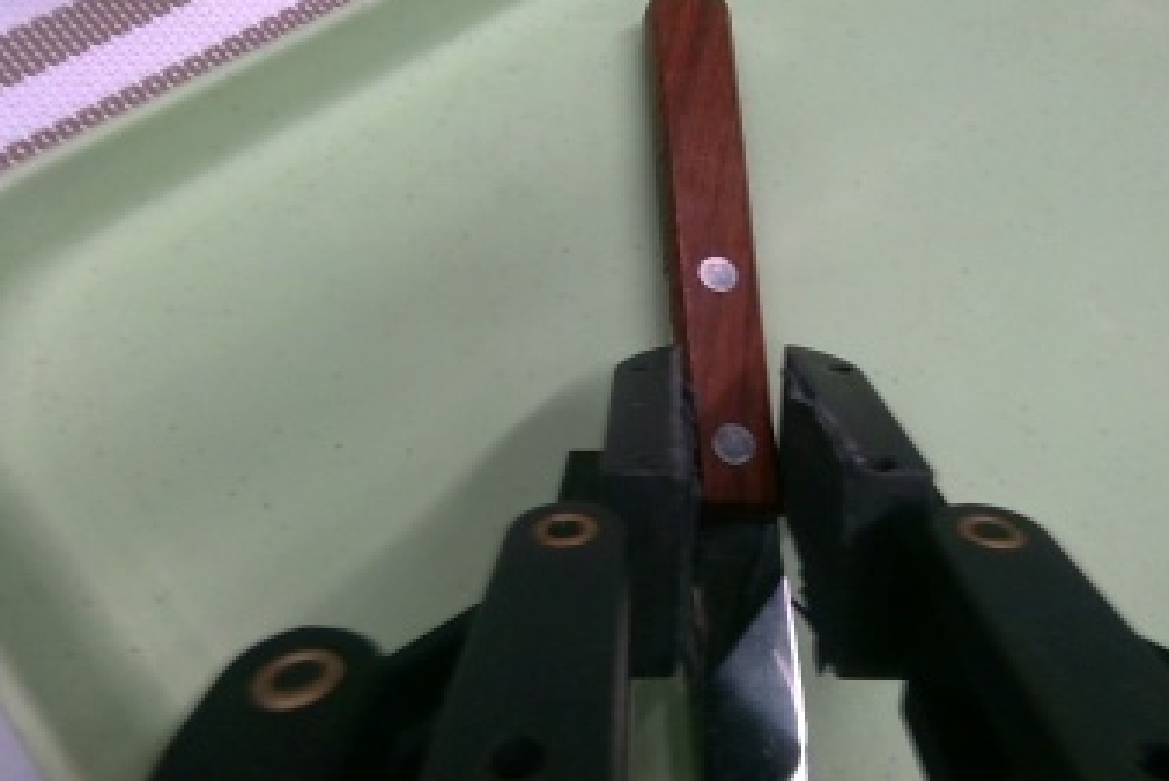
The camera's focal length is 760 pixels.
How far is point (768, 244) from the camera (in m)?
0.13
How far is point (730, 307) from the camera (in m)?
0.10
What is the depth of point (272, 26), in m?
0.14
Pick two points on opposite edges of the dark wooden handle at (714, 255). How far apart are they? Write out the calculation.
Physical size ≈ 1.2 cm
Opposite edges: (669, 260), (751, 251)
Size in pixels = √((751 − 669)² + (260 − 251)²) = 82 px
